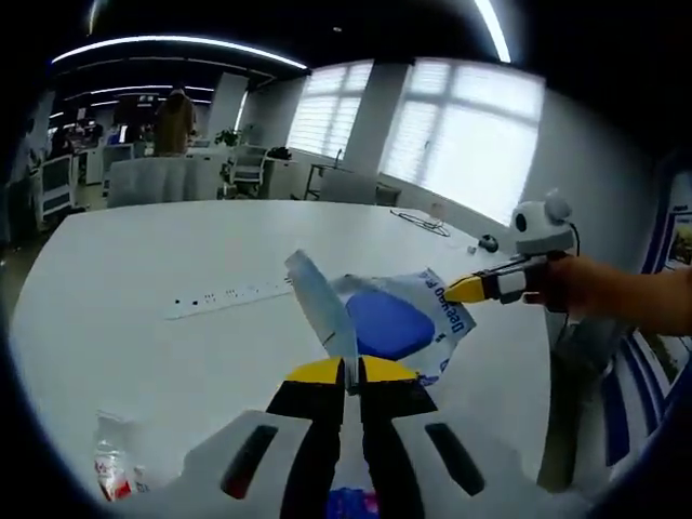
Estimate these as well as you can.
<question>What's the as-the-crow-flies distance from the spot at <328, 264> to the white-and-blue plastic bag @ <395, 319>?
1. 116.9 cm 2. 66.8 cm 3. 21.8 cm 4. 38.1 cm</question>
<answer>4. 38.1 cm</answer>
<question>I'd like to know the distance between the power strip @ <229, 296> and the spot at <341, 90>.
1. 1396.3 cm 2. 199.8 cm 3. 382.0 cm 4. 730.4 cm</question>
<answer>3. 382.0 cm</answer>
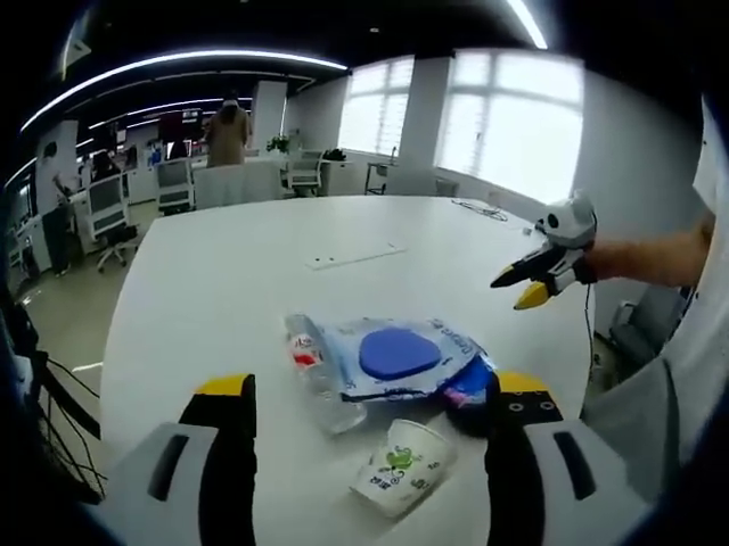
<question>What's the as-the-crow-flies distance from the white table @ <228, 273> to the flat white strip @ <347, 253>?
1. 29.4 cm 2. 15.4 cm</question>
<answer>1. 29.4 cm</answer>
<question>I'd like to know the distance between the spot at <310, 163> and the paper cup @ <400, 466>.
1. 346.3 cm 2. 195.6 cm 3. 613.0 cm</question>
<answer>1. 346.3 cm</answer>
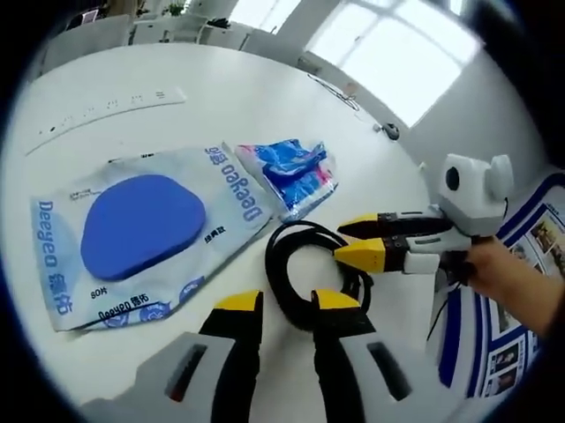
<question>What's the as-the-crow-flies distance from the spot at <437, 262> to the spot at <178, 217>?
1. 21.1 cm 2. 32.4 cm 3. 49.5 cm</question>
<answer>1. 21.1 cm</answer>
<question>I'd like to know the distance between the spot at <436, 170> and the spot at <332, 66>.
1. 18.2 cm 2. 81.6 cm 3. 38.6 cm 4. 172.6 cm</question>
<answer>4. 172.6 cm</answer>
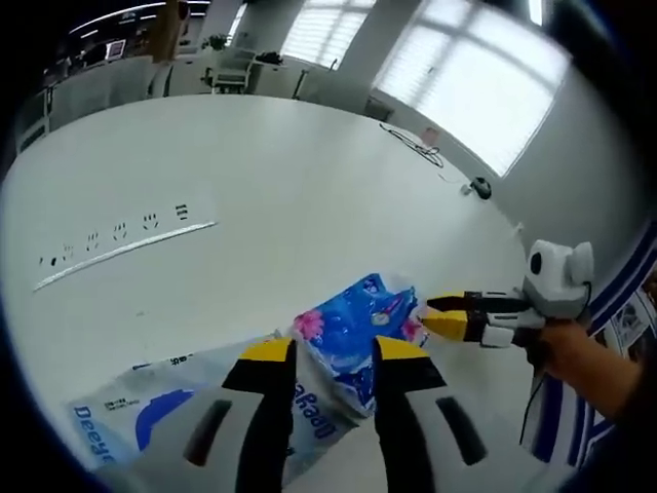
<question>What's the as-the-crow-flies distance from the white table @ <267, 175> to the blue tissue pack @ <354, 329>?
1. 25.6 cm 2. 121.5 cm 3. 55.8 cm 4. 11.8 cm</question>
<answer>1. 25.6 cm</answer>
<question>I'd like to know the distance between the spot at <467, 104> and the spot at <225, 153>.
1. 101.9 cm 2. 450.5 cm 3. 214.3 cm 4. 48.5 cm</question>
<answer>3. 214.3 cm</answer>
